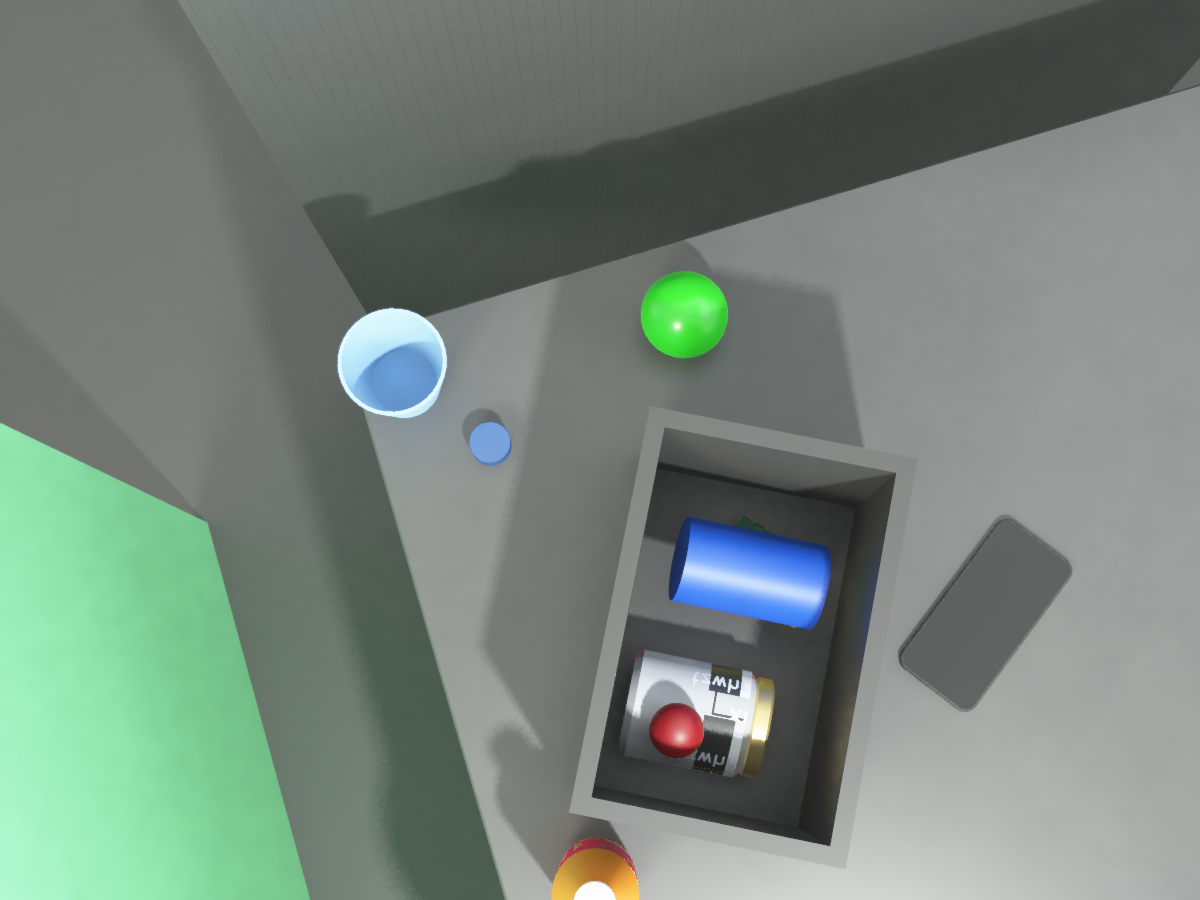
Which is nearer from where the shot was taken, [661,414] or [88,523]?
[661,414]

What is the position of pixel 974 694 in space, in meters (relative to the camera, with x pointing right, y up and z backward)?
(0.314, -0.205, -1.465)

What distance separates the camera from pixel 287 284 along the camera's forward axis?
230.2cm

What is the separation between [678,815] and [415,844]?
101.8 cm

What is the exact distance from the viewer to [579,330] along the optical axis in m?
1.52

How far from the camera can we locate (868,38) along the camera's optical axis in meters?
1.66

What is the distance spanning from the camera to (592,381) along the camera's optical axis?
4.971 feet

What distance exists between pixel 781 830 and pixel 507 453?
0.39 m

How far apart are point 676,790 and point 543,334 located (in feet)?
1.33

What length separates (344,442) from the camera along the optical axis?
2.27m

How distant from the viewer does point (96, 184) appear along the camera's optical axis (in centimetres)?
232.4

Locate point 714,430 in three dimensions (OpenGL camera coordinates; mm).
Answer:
(84, 14, -1285)

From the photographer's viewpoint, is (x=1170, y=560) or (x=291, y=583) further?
(x=291, y=583)

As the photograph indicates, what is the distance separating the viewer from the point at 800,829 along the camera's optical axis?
1.42 m

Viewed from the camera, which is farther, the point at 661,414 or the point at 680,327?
the point at 680,327

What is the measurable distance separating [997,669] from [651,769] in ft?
0.99

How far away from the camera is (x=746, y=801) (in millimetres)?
1458
